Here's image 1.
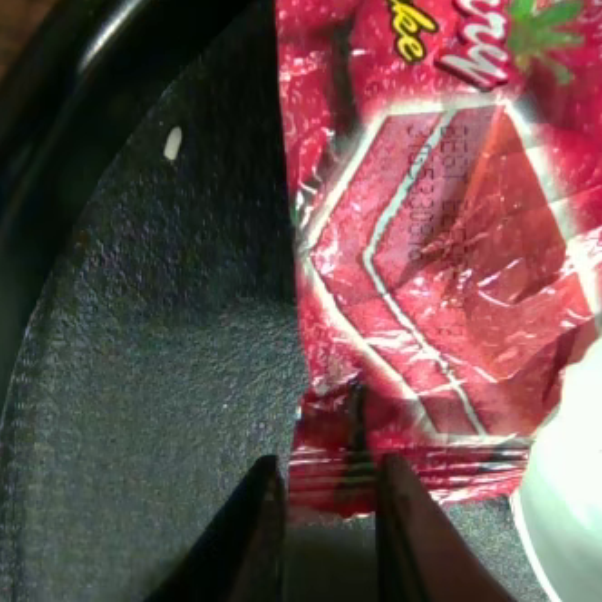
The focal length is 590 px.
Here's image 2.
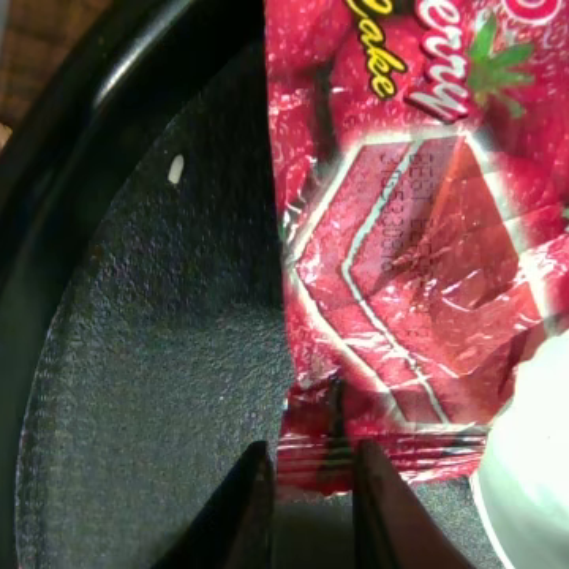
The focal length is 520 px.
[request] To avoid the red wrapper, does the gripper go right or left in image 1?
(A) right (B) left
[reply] B
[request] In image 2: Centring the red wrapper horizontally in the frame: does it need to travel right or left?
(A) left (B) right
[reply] A
